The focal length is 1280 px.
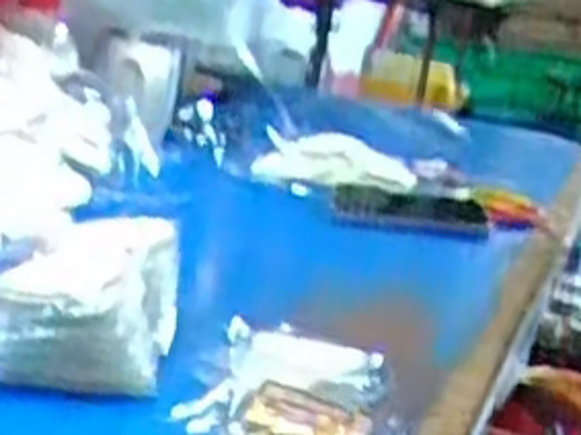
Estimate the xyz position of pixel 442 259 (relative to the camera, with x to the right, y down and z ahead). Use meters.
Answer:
(0.173, 0.048, 1.471)

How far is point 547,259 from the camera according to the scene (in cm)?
150.8

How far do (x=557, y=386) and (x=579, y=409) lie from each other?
1.11 inches

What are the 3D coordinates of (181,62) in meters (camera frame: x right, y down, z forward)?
(-0.153, -0.218, 1.803)

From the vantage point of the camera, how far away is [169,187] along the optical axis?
5.390 ft

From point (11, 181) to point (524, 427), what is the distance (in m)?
0.580

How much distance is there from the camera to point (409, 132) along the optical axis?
1.789 meters

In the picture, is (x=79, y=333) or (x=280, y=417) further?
(x=79, y=333)

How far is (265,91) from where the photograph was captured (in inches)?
74.67

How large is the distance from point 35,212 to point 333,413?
1.950ft

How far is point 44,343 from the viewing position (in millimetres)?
897

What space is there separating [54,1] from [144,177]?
0.796 feet

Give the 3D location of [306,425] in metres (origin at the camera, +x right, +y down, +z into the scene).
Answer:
(0.010, 0.129, 0.796)

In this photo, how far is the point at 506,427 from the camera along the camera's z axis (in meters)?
1.081

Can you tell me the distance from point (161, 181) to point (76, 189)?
22.1cm

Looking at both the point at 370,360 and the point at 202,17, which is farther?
the point at 202,17

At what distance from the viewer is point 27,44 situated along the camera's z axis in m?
1.552

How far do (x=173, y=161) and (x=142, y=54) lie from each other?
5.90 inches

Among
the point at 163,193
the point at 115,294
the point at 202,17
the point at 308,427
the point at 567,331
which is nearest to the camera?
the point at 308,427

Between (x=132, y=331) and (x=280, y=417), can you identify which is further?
(x=132, y=331)

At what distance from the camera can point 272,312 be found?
1647 mm

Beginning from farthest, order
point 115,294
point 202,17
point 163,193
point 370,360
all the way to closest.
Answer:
point 202,17 → point 163,193 → point 370,360 → point 115,294

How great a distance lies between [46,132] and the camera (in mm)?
1467
